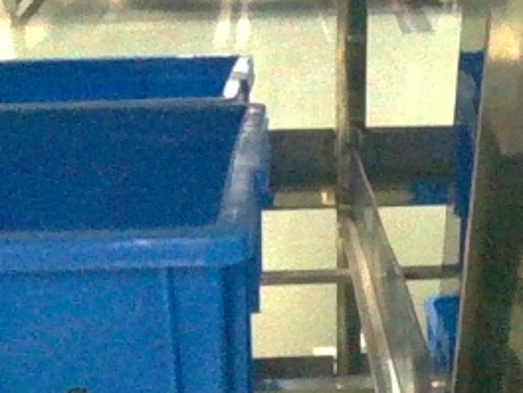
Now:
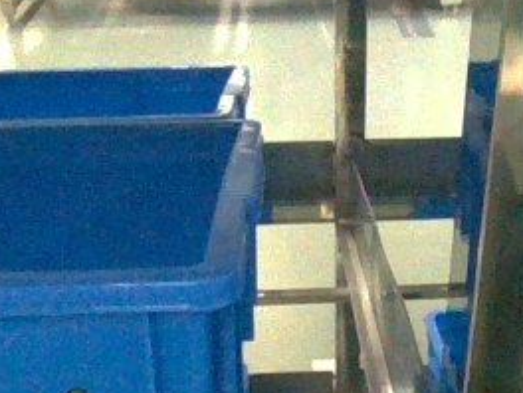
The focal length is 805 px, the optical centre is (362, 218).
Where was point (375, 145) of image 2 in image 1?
[375, 133]
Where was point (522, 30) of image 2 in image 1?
[504, 2]
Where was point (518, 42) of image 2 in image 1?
[501, 12]
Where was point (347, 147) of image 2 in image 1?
[348, 135]
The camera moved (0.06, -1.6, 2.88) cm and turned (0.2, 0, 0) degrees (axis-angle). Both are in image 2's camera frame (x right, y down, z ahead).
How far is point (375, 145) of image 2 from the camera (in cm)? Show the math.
Match in image 1: (375, 133)
Lens distortion: small
Without the rotation = (375, 133) rotated by (-0.2, 0, 0) degrees = (375, 136)
Shift in y = 136 - 145 = -9 px, too small to triangulate
Depth ≈ 111.7 cm
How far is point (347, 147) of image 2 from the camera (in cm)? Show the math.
Match in image 1: (348, 135)
Lens distortion: small
Without the rotation = (348, 135) rotated by (-0.2, 0, 0) degrees = (348, 138)
Shift in y = 138 - 147 = -9 px, too small to triangulate
Depth ≈ 105.4 cm
